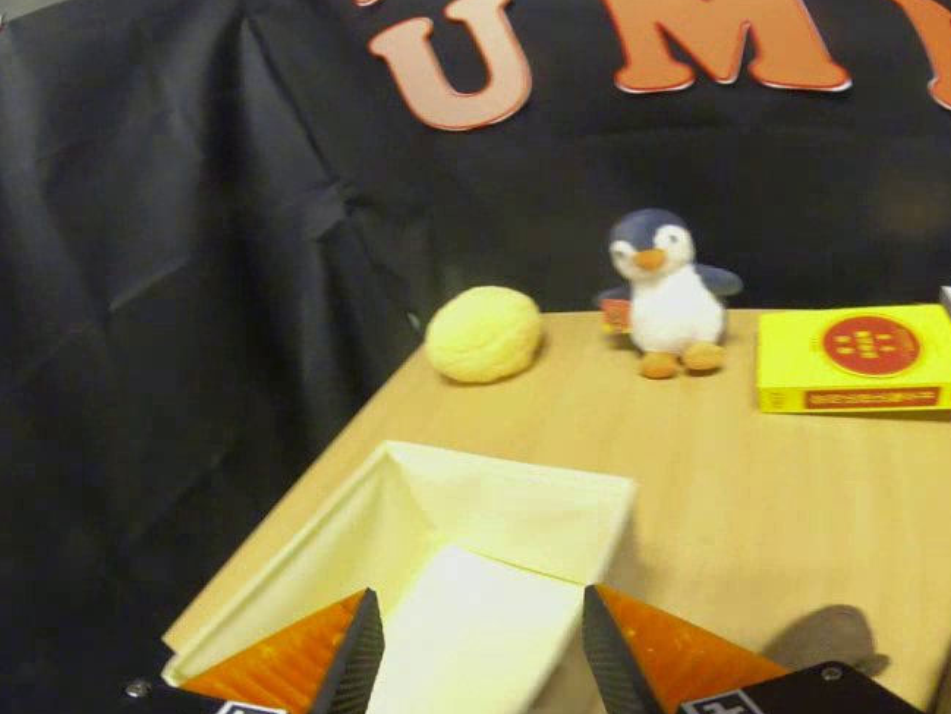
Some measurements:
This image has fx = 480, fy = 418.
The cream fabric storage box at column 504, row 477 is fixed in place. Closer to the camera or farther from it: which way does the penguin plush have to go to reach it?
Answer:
closer
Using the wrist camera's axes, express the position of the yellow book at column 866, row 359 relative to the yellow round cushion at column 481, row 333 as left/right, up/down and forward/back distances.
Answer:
right by 0.407 m, down by 0.050 m, back by 0.232 m
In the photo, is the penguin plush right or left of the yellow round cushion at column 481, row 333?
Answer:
right
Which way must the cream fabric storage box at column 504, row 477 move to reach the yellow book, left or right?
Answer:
right
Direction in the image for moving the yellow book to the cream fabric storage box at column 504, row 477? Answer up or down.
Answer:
down
